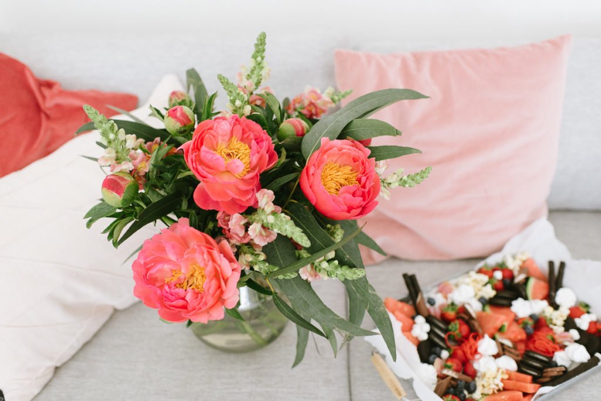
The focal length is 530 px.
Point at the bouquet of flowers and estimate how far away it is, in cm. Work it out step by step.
Position in the image: (250, 199)
Endpoints: (101, 186), (419, 182)
Apparent span = sqrt((419 - 101)^2 + (186 - 182)^2) = 318 px
Real span ≈ 36.8 cm
Distance = focal length * real span / apparent span = 530 * 36.8 / 318 = 61.3 cm
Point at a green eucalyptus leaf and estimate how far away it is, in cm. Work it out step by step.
Position in the image: (352, 114)
Endpoints: (303, 142), (407, 89)
Apparent span = sqrt((407 - 303)^2 + (142 - 89)^2) = 117 px
Real span ≈ 14.5 cm
Distance = focal length * real span / apparent span = 530 * 14.5 / 117 = 65.7 cm
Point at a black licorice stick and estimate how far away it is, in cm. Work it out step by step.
Position in the image: (551, 282)
Endpoints: (551, 260), (551, 304)
Apparent span = 304 - 260 = 44 px
Real span ≈ 7.8 cm
Distance = focal length * real span / apparent span = 530 * 7.8 / 44 = 94.0 cm
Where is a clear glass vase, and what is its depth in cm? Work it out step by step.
Position in the image: (245, 330)
Endpoints: (201, 340), (280, 313)
Apparent span = sqrt((280 - 201)^2 + (340 - 313)^2) = 83 px
Real span ≈ 13.1 cm
Distance = focal length * real span / apparent span = 530 * 13.1 / 83 = 83.7 cm
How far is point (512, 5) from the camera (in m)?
1.229
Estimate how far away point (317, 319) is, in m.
0.635
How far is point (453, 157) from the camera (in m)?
1.023
